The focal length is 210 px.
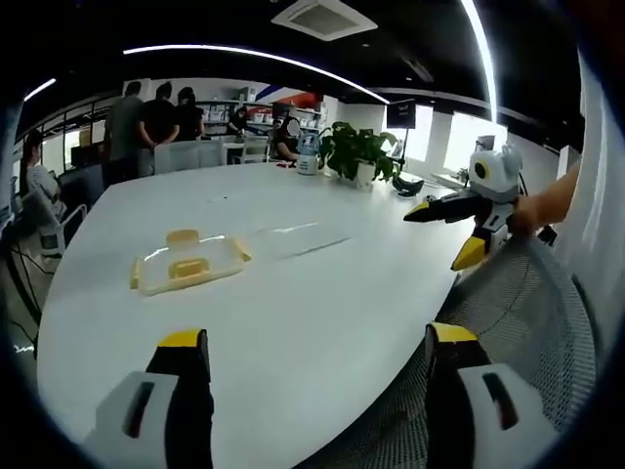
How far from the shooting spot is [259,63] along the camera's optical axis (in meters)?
3.418

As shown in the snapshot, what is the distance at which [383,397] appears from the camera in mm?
147

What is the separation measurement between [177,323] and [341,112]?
7.387 metres

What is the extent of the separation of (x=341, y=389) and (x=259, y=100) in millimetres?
5855

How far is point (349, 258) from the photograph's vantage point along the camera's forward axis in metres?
0.367

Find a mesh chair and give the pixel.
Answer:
[526, 314]

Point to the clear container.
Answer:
[188,262]

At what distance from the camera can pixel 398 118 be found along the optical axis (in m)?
2.031

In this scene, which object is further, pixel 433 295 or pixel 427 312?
pixel 433 295

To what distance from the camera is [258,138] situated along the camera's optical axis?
2.772 m

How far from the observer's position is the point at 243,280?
278 mm

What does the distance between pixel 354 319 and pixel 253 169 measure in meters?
0.982

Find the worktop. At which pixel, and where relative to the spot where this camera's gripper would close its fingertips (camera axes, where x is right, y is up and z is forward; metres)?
(323,293), offset (0.012, -0.031, 0.155)

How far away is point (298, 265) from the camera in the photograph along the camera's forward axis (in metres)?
0.332

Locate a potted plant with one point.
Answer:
[356,152]

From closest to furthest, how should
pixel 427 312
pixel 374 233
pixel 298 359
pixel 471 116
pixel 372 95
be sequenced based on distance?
pixel 298 359 → pixel 427 312 → pixel 374 233 → pixel 471 116 → pixel 372 95

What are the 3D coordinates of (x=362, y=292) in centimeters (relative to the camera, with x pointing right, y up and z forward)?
(6.7, -8.5, 28.9)

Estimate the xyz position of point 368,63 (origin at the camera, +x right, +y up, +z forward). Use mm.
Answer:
(1257, 4154, 3603)

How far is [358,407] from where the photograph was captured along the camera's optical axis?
0.138m

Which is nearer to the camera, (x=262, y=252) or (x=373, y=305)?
(x=373, y=305)

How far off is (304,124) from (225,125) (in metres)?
2.297
